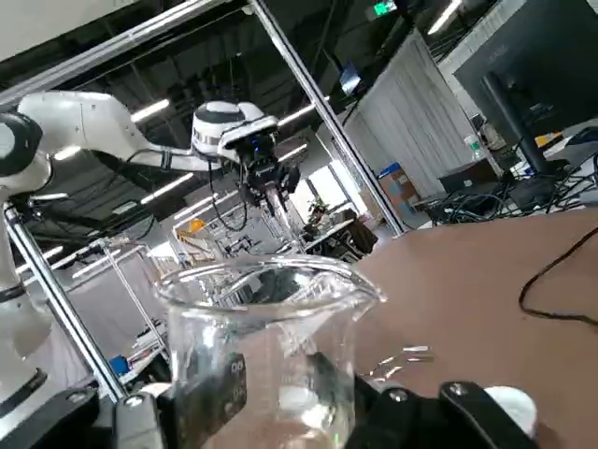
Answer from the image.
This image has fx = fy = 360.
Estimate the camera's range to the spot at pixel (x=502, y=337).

420 millimetres

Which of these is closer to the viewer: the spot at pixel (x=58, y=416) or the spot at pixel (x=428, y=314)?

the spot at pixel (x=58, y=416)

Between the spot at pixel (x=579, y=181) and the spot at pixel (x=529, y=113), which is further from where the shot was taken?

the spot at pixel (x=529, y=113)

